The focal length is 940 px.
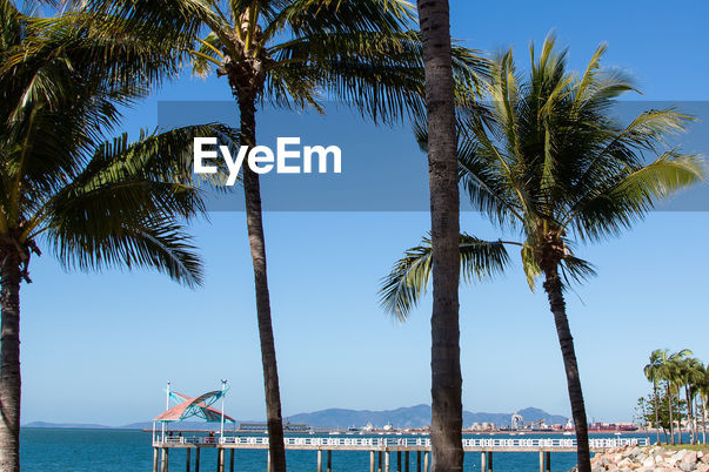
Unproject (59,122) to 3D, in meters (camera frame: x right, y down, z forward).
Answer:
(-4.80, -1.87, 15.38)

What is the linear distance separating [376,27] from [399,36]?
607mm

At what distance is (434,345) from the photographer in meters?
7.59

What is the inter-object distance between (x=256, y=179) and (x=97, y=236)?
8.76ft

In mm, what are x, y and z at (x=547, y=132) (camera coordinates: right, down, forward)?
(3956, -2149, 19102)

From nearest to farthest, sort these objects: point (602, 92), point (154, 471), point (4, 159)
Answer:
point (4, 159)
point (602, 92)
point (154, 471)

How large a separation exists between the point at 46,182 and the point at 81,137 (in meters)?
0.94

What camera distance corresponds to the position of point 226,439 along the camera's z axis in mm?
79595

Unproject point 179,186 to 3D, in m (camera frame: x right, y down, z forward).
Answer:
(-2.77, -0.81, 14.98)

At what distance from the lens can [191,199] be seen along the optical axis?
15672mm

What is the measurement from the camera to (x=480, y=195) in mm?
20735

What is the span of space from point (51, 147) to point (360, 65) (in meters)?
5.10

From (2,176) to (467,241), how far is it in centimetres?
978

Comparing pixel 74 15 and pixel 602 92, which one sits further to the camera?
pixel 602 92

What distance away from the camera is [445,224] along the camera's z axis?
771 centimetres

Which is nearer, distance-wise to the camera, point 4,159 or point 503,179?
point 4,159

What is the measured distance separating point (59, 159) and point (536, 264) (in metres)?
9.81

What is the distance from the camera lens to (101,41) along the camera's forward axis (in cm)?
1447

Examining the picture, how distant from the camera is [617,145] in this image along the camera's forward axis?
19420 millimetres

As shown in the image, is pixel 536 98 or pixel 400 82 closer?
pixel 400 82

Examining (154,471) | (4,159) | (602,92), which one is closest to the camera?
(4,159)

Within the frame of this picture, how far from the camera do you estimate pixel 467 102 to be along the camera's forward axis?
49.1ft

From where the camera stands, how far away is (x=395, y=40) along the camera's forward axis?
1467 cm
